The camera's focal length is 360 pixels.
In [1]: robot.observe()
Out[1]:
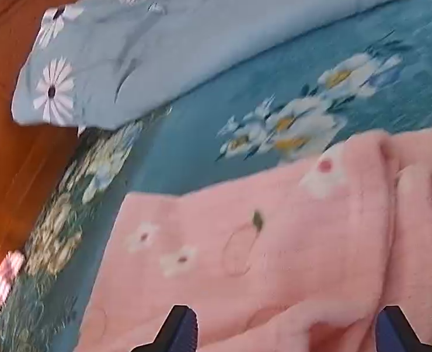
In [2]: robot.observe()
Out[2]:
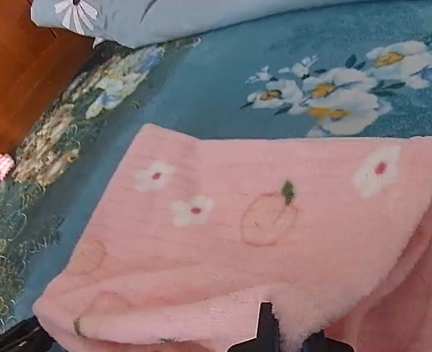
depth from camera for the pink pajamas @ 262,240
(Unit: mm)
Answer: ~180 millimeters
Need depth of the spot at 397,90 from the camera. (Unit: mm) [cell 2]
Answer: ~212 millimeters
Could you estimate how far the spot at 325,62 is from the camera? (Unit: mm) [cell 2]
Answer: ~269 millimeters
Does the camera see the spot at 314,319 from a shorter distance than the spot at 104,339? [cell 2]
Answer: yes
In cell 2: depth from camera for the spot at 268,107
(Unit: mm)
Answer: ~275 millimeters
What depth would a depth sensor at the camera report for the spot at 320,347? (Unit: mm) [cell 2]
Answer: ~86 millimeters
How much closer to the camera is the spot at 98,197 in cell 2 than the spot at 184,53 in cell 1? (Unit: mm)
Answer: 290 millimeters
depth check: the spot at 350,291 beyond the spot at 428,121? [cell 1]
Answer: no
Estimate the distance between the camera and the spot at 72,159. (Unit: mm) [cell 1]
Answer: ~1068 millimeters
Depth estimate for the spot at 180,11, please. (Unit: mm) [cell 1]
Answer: ~911 millimeters
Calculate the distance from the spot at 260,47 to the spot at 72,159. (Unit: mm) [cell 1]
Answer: ~778 millimeters
